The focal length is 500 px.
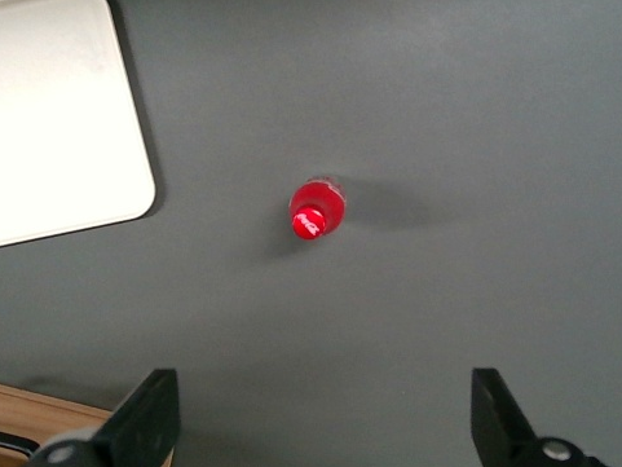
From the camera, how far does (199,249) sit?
24.17 inches

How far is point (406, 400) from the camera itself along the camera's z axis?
629 millimetres

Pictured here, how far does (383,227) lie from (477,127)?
0.16 metres

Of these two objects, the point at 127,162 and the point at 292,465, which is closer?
the point at 127,162

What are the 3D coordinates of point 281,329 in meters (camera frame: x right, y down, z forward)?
(-0.035, 0.117, 0.624)

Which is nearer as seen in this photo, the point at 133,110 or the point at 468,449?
the point at 133,110

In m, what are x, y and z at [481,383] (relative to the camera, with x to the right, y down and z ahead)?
(0.044, 0.039, 0.128)

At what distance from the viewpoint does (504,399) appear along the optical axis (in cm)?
11.8

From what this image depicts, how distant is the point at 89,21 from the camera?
22.61 inches

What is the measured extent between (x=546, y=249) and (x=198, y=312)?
431mm

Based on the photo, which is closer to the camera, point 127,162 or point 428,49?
point 428,49

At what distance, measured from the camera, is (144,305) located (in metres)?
0.63

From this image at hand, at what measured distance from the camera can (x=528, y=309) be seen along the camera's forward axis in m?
0.60

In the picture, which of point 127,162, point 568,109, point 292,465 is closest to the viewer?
point 568,109

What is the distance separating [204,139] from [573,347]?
0.52 m

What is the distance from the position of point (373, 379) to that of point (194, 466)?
25.7cm

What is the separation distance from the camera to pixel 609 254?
0.58 metres

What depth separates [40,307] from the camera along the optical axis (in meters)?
0.64

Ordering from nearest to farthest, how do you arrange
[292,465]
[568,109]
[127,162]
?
1. [568,109]
2. [127,162]
3. [292,465]

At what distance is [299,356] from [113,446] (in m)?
0.53

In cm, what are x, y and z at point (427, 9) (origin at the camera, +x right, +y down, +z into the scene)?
(13.2, -25.4, 54.3)

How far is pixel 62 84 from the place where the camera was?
23.22 inches

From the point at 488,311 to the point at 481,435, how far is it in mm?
508
